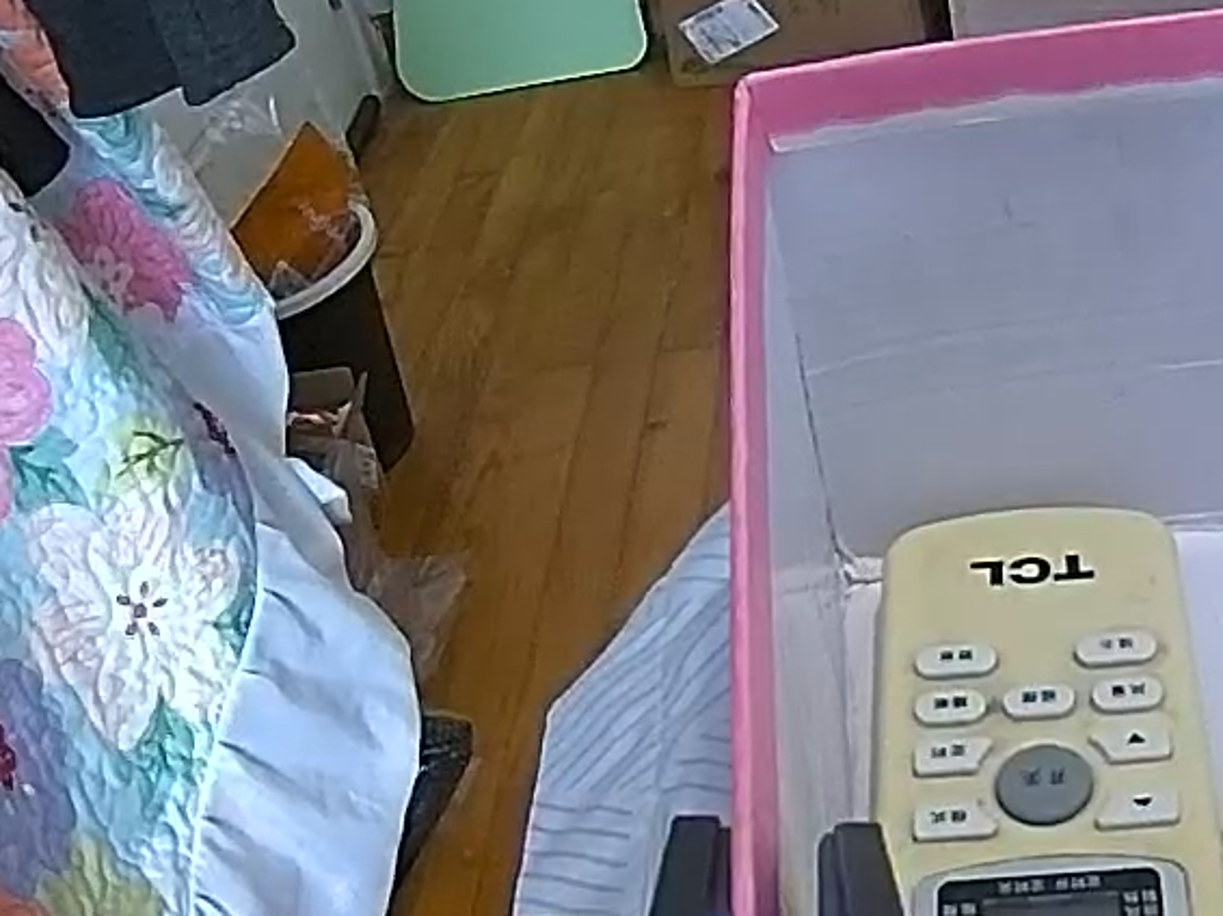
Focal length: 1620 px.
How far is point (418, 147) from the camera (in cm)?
224.8
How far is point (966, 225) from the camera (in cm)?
27.0
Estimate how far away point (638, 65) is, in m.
2.30
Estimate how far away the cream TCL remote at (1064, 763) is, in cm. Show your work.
Real span ≈ 5.4 cm
Endpoints: (877, 782), (1205, 749)
Span in pixels = √((1205 - 877)² + (782 - 749)²) = 330 px
Distance from the camera = focal length · real span / span in pixels = 1620 · 5.4 / 330 = 26.5 cm
